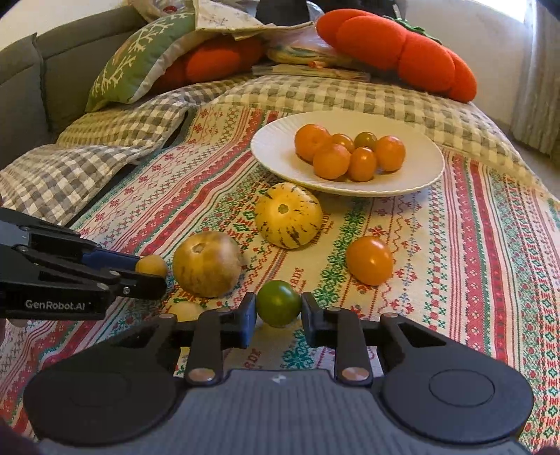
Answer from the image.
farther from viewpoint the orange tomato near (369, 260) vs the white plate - the white plate
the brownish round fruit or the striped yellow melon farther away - the striped yellow melon
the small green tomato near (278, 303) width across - 2.5 centimetres
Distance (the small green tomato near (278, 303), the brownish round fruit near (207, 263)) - 5.6 centimetres
